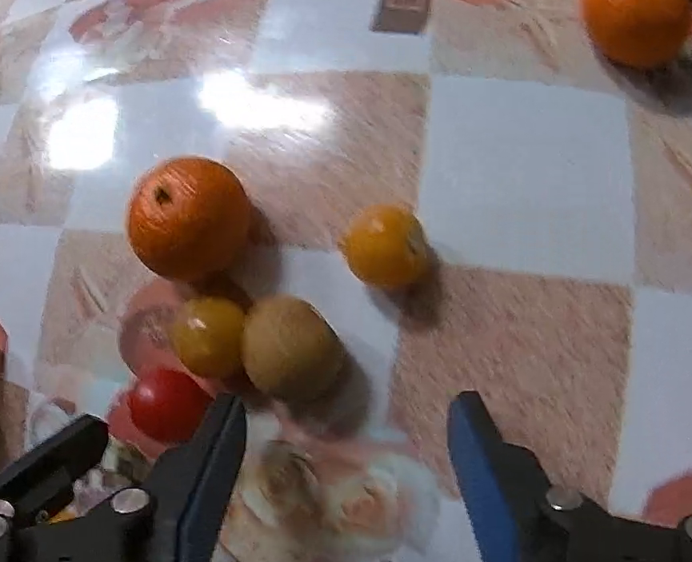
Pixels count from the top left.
Distance from the spot at pixel x=235, y=79 to the spot at pixel x=622, y=293? Use mm.
Answer:
That's roughly 146 millimeters.
Distance from the spot at pixel x=423, y=98 to the spot at pixel x=182, y=13? Use mm.
Answer:
That's roughly 115 millimeters.
Distance from the spot at pixel x=568, y=447 to the spot at pixel x=355, y=39? Use mm.
Answer:
That's roughly 146 millimeters.
camera to the spot at pixel x=423, y=98 distance pls
Use mm.
Answer:
About 147 millimeters from the camera.
From the viewpoint of this shot, is the spot at pixel x=568, y=447 under 70 millimeters away? Return a boolean.
Answer:
false
The spot at pixel x=355, y=39 — depth? Use mm.
Answer:
Roughly 158 millimeters from the viewpoint.
